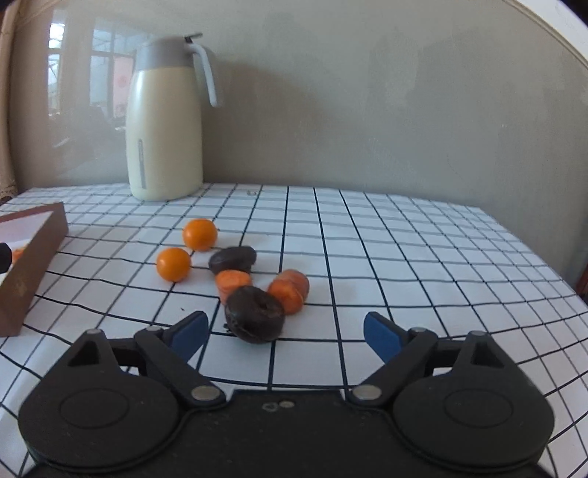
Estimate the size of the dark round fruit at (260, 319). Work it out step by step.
Physical size ≈ 4.1 cm
Opposite edges: (226, 302), (281, 329)
Size in the image = sqrt((281 - 226)^2 + (329 - 302)^2) = 61 px
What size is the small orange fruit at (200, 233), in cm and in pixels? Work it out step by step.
Physical size ≈ 3.4 cm
Opposite edges: (200, 218), (200, 250)
Size in the image = 250 - 218 = 32 px
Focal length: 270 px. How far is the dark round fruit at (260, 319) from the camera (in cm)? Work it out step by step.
Depth = focal length * physical size / size in the image = 270 * 4.1 / 61 = 18.1 cm
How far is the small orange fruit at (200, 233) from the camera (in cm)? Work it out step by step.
Depth = focal length * physical size / size in the image = 270 * 3.4 / 32 = 28.7 cm
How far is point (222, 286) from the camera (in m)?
0.204
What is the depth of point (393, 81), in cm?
41.5
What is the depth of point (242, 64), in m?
0.415
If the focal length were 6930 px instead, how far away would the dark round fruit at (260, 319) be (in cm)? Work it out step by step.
Depth = focal length * physical size / size in the image = 6930 * 4.1 / 61 = 465.8 cm
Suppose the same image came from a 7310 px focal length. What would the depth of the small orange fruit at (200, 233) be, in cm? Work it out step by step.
Depth = focal length * physical size / size in the image = 7310 * 3.4 / 32 = 776.7 cm
